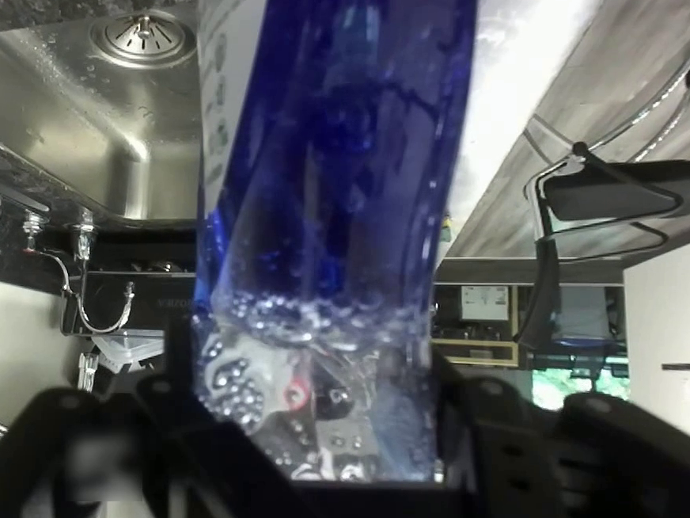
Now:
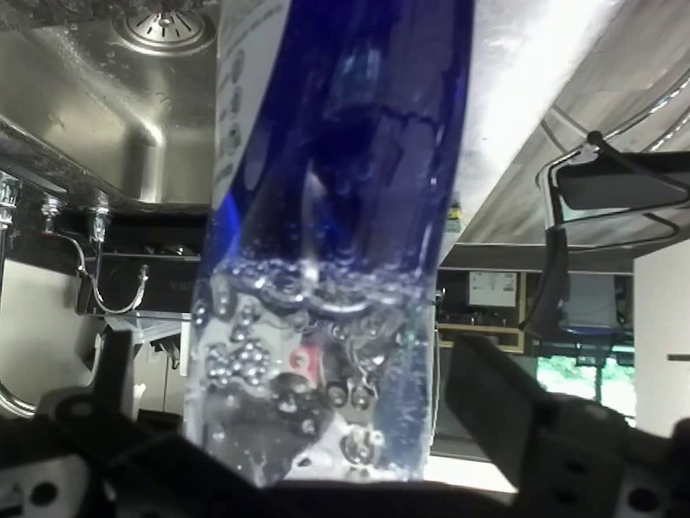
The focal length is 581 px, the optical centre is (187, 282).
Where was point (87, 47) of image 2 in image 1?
[66, 61]
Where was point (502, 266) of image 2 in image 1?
[493, 280]
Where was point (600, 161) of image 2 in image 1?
[586, 172]
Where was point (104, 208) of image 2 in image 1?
[88, 225]
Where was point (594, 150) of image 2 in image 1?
[580, 160]
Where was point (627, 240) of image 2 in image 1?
[616, 250]
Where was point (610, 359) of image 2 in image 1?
[604, 370]
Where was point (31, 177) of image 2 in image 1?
[11, 193]
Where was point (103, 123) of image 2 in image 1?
[85, 139]
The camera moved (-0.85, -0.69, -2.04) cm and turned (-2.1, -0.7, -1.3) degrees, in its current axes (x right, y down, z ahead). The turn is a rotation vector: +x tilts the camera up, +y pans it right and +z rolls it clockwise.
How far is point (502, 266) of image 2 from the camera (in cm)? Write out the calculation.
In image 1: (493, 280)
Lens distortion: small
With the camera's turn undone = (493, 280) rotated by (2.1, 0.7, 1.3) degrees = (503, 266)
Shift in x = 503 - 502 = 1 px, too small to triangulate
Depth by eye ≈ 507.3 cm
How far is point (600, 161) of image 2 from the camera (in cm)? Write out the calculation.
In image 1: (586, 172)
Lens distortion: small
With the camera's turn undone = (586, 172) rotated by (2.1, 0.7, 1.3) degrees = (602, 158)
Shift in y = 158 - 161 = -3 px, too small to triangulate
Depth by eye ≈ 173.1 cm
